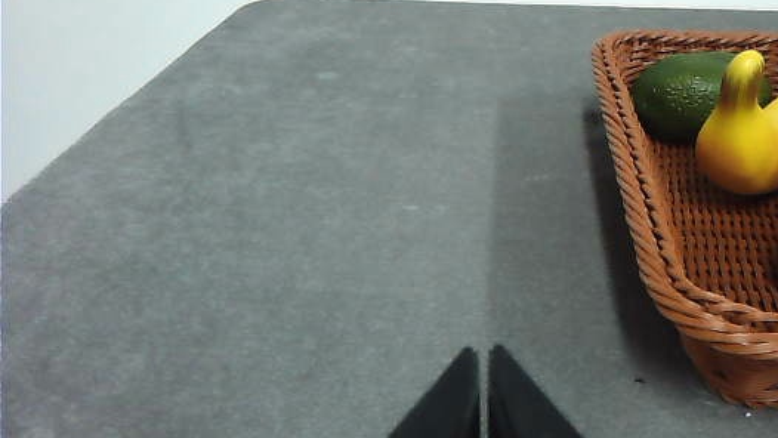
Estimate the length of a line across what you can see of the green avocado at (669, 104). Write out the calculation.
Actual span ≈ 5.5 cm
Edges: (657, 136), (690, 52)
Span in pixels = sqrt((690 - 657)^2 + (136 - 52)^2) = 90 px
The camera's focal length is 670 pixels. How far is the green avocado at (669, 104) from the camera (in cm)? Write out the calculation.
Depth = focal length * actual span / span in pixels = 670 * 5.5 / 90 = 40.9 cm
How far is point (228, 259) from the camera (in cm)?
33.5
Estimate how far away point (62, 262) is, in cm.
33.1
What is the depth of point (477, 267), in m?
0.33
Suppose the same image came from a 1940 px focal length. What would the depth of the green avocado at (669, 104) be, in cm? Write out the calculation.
Depth = focal length * actual span / span in pixels = 1940 * 5.5 / 90 = 118.6 cm
